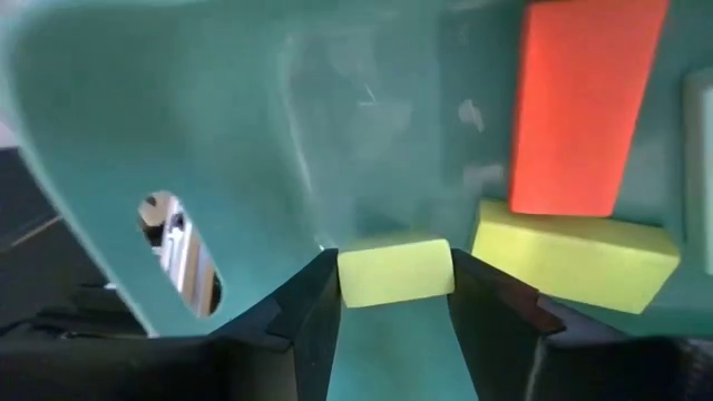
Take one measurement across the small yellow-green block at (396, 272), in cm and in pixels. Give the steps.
Real size ≈ 1.5 cm
Opposite edges: (392, 245), (400, 300)
Size in the image = √((400 - 392)² + (300 - 245)²) = 56 px
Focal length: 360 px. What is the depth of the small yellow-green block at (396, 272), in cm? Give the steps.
Depth = focal length × real size / size in the image = 360 × 1.5 / 56 = 9.6 cm
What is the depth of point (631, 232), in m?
0.119
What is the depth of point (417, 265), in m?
0.094
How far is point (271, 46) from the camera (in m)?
0.126
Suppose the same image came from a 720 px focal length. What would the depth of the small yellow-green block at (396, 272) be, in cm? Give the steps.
Depth = focal length × real size / size in the image = 720 × 1.5 / 56 = 19.3 cm
